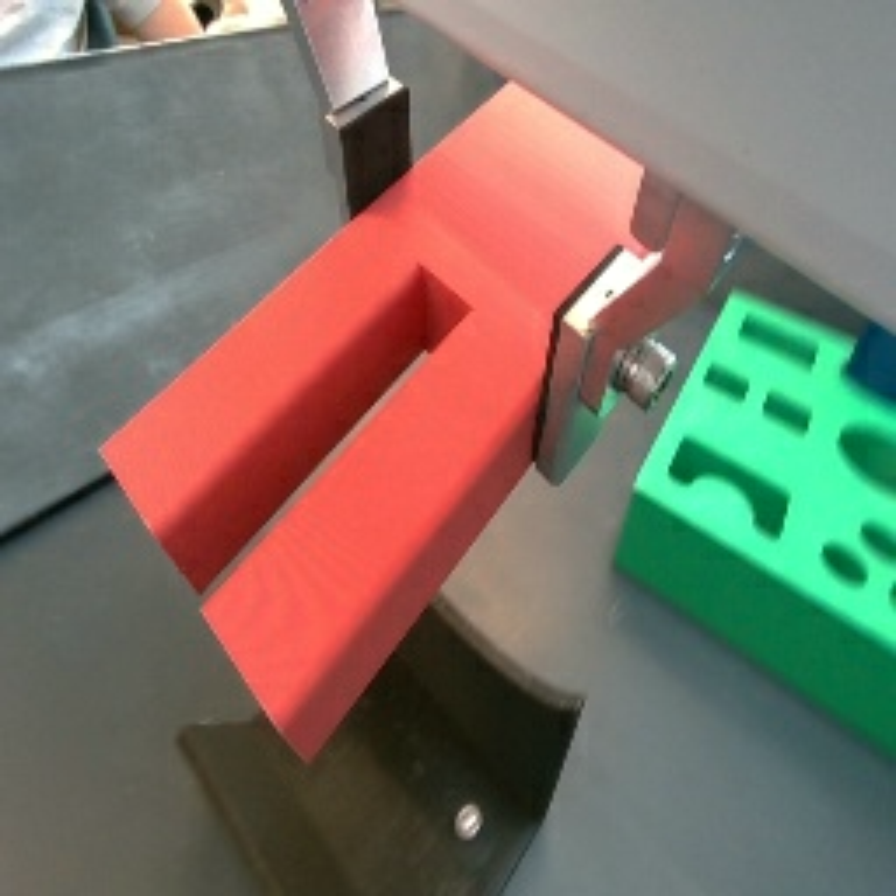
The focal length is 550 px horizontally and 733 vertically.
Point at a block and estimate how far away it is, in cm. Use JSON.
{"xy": [764, 505], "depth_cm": 32.2}
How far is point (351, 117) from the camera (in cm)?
13.9
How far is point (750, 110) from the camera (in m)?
0.061
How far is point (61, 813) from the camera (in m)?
0.234
